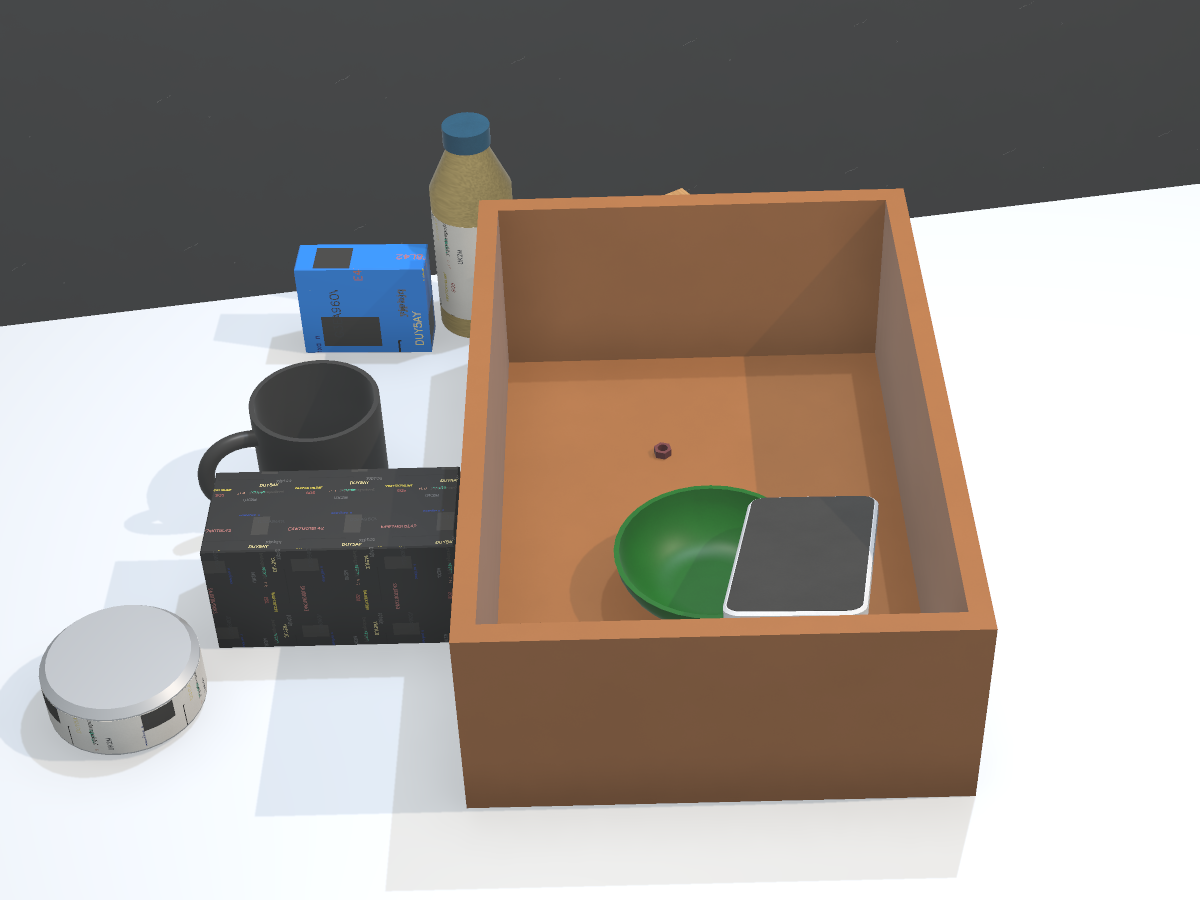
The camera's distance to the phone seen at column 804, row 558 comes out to 43 inches.
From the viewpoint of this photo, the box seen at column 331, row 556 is 44 inches away.
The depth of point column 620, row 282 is 52 inches.
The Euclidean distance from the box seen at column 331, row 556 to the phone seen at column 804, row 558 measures 10 inches.
